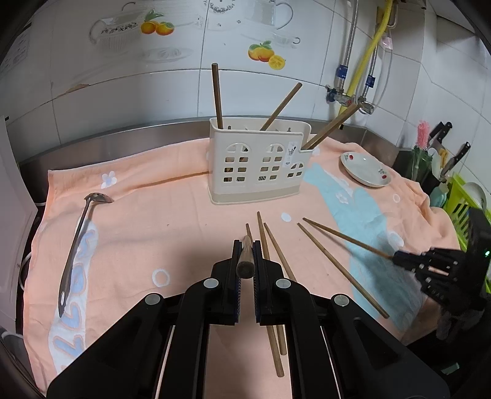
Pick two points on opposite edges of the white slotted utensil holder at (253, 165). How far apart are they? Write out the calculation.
Actual span ≈ 15.5 cm
Edges: (260, 118), (261, 200)
Span in pixels = √((261 − 260)² + (200 − 118)²) = 82 px
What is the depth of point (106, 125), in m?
0.286
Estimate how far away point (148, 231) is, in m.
0.267
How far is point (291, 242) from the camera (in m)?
0.297
